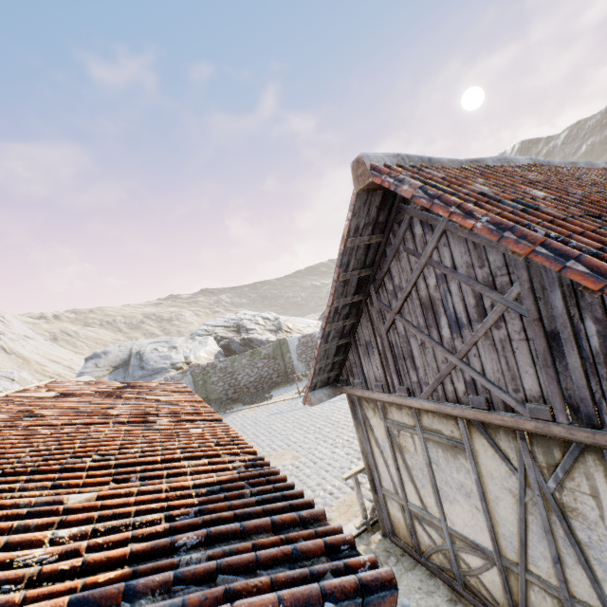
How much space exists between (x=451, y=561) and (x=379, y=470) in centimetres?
157

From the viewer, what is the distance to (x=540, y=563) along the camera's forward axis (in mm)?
3375

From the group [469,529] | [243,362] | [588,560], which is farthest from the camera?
[243,362]

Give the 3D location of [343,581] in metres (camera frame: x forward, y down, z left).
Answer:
(1.59, 1.46, -0.21)

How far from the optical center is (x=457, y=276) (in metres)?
3.22

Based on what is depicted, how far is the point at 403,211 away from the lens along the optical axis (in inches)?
143

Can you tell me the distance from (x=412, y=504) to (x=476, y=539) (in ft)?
3.75

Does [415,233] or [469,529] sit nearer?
[415,233]

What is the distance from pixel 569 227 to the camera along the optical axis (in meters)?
2.30

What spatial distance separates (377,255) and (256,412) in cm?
1462

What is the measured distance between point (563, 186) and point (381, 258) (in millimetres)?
2229

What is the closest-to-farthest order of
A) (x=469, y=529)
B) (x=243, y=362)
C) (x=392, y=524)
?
(x=469, y=529) < (x=392, y=524) < (x=243, y=362)

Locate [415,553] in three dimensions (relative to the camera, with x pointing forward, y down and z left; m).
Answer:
(5.21, 4.29, -1.93)

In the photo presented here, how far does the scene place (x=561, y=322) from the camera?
249 centimetres

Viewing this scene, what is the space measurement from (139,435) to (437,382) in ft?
13.2

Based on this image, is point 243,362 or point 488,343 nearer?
point 488,343

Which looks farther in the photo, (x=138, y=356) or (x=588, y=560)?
(x=138, y=356)

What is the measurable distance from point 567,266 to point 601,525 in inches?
106

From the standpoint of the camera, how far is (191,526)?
206 cm

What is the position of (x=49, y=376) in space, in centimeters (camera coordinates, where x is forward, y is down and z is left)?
(3388, 810, 2832)

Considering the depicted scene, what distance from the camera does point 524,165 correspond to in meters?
4.52

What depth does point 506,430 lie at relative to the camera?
338 cm

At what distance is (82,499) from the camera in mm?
2355
